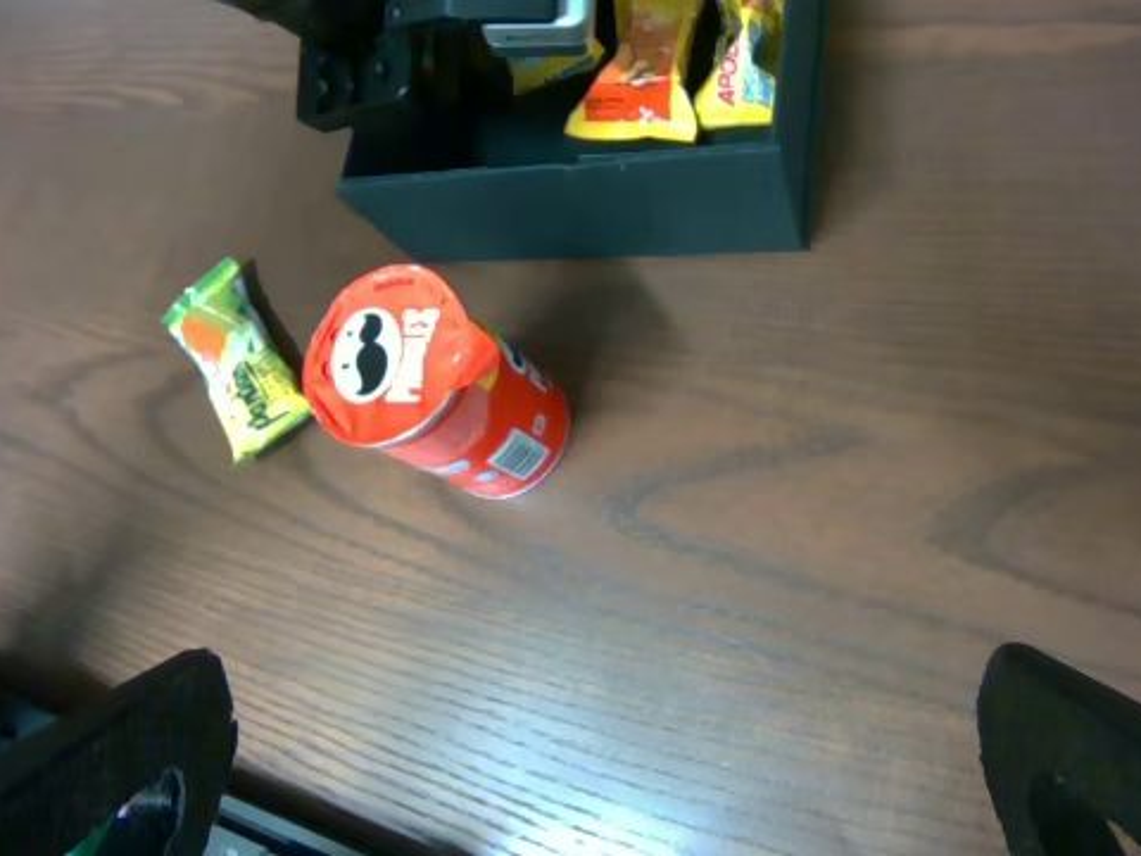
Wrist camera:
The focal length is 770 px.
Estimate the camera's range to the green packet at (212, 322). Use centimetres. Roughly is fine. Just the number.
43
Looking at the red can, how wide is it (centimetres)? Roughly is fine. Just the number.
6
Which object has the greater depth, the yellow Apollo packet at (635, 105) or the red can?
yellow Apollo packet
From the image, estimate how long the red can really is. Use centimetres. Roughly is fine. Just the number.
11
